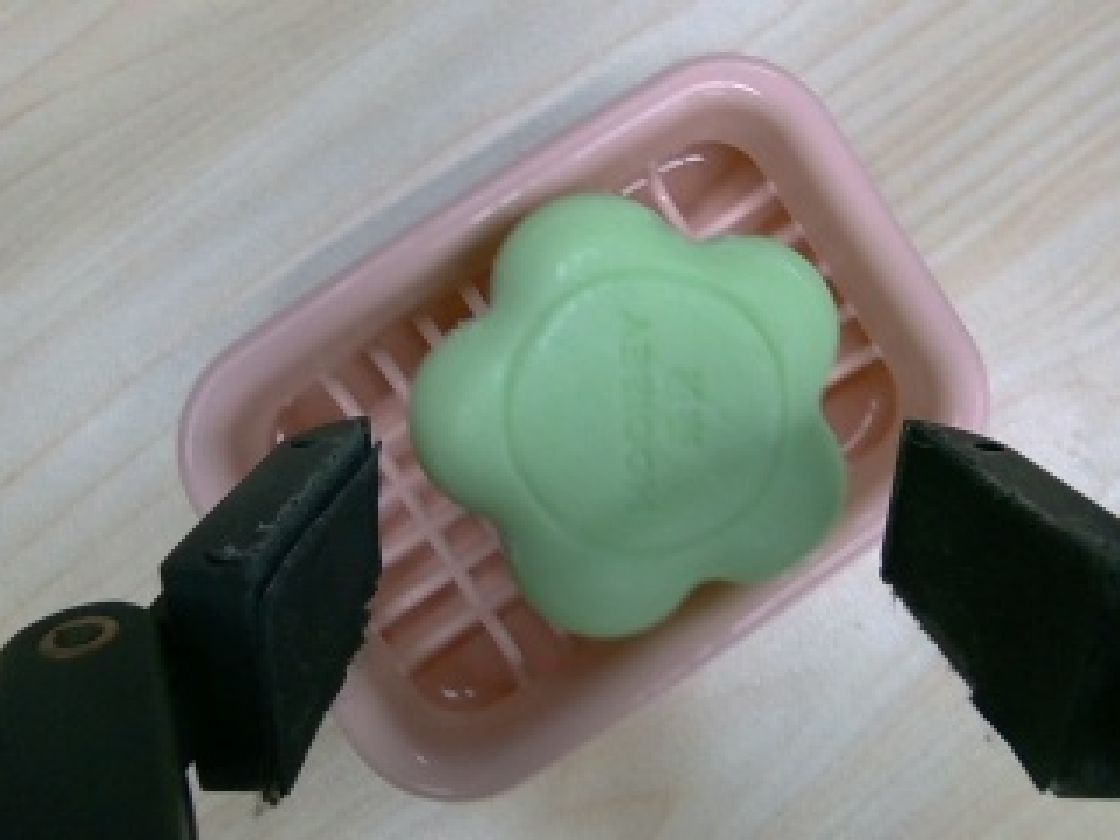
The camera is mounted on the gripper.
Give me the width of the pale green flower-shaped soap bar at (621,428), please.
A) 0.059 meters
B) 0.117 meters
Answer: A) 0.059 meters
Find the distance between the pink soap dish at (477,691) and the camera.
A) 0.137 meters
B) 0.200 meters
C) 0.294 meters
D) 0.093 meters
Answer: A) 0.137 meters
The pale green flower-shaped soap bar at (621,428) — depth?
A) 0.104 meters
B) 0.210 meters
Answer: A) 0.104 meters
